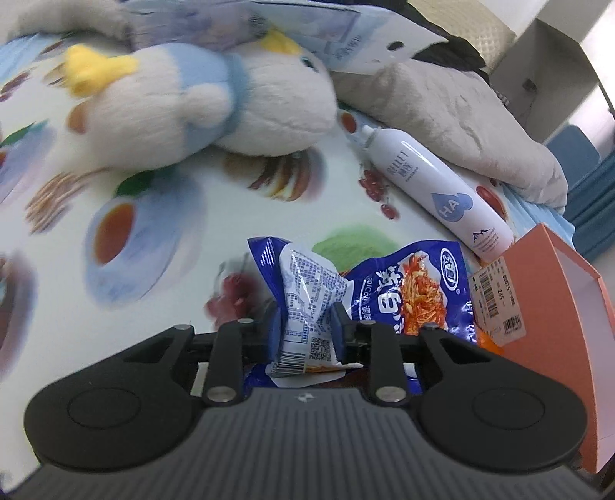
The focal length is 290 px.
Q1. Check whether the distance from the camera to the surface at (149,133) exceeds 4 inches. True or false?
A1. true

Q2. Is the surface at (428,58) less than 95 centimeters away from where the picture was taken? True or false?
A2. true

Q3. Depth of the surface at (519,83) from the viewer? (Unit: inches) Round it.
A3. 55 inches

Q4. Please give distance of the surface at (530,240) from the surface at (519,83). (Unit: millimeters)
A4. 2086 millimeters

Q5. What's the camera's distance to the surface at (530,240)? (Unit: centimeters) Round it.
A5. 22 centimeters

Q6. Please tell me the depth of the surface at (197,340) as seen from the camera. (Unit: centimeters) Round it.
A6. 9 centimeters

